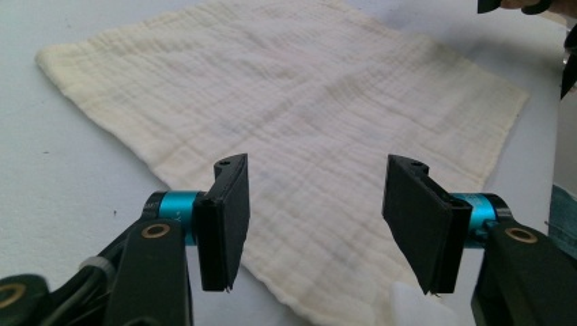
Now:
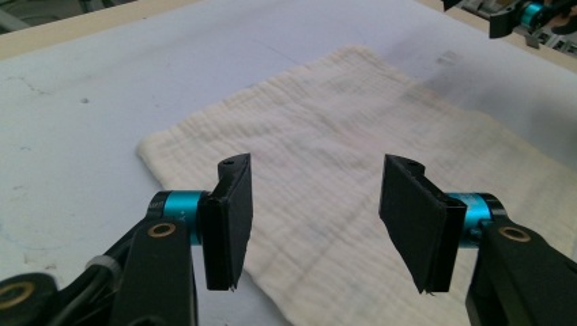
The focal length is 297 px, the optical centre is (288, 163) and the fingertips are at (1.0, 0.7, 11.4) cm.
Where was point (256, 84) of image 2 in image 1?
[182, 8]
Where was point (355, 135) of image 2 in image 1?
[284, 50]
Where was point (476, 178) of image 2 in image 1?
[411, 88]
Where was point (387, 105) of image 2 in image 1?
[323, 28]
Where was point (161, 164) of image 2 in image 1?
[61, 71]
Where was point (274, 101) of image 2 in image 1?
[200, 23]
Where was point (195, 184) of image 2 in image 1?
[102, 90]
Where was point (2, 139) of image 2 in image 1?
out of view
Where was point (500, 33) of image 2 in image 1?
out of view
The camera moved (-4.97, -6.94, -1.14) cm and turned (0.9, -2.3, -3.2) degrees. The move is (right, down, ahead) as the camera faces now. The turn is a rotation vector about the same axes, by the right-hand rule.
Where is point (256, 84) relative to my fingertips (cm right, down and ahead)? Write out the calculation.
Match in image 1: (182, 8)
Lens distortion: small
With the camera's turn undone = (182, 8) rotated by (-0.9, 2.3, 3.2) degrees = (204, 11)
Parallax in y = 11 - 84 = -73 px
Pixels from centre = 11 - 163 = -152 px
Depth = (focal length * move down - pixels from centre * move ahead) / parallax = (297 * (-6.94) - (-152) * (-1.14)) / (-73) = (-2061.18 - 173.28) / (-73) = -2234.46 / (-73) = 30.6 cm
Right of the camera = (x - centre x) * depth / focal length = (256 - 288) * 30.6 / 297 = -3.3 cm
Down from the camera = (y - centre y) * depth / focal length = (84 - 163) * 30.6 / 297 = -8.1 cm
Offset = (right, down, depth) - fingertips = (-3.3, -8.1, 30.6) - (1.0, 0.7, 11.4) = (-4.3, -8.8, 19.2) cm
Between the fingers? no
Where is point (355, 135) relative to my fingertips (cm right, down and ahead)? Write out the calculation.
Match in image 1: (284, 50)
Lens distortion: small
With the camera's turn undone = (284, 50) rotated by (-0.9, 2.3, 3.2) degrees = (302, 56)
Parallax in y = 56 - 135 = -79 px
Pixels from centre = 56 - 163 = -107 px
Depth = (focal length * move down - pixels from centre * move ahead) / parallax = (297 * (-6.94) - (-107) * (-1.14)) / (-79) = (-2061.18 - 121.98) / (-79) = -2183.16 / (-79) = 27.6 cm
Right of the camera = (x - centre x) * depth / focal length = (355 - 288) * 27.6 / 297 = 6.2 cm
Down from the camera = (y - centre y) * depth / focal length = (135 - 163) * 27.6 / 297 = -2.6 cm
Offset = (right, down, depth) - fingertips = (6.2, -2.6, 27.6) - (1.0, 0.7, 11.4) = (5.2, -3.3, 16.2) cm
Between the fingers? no
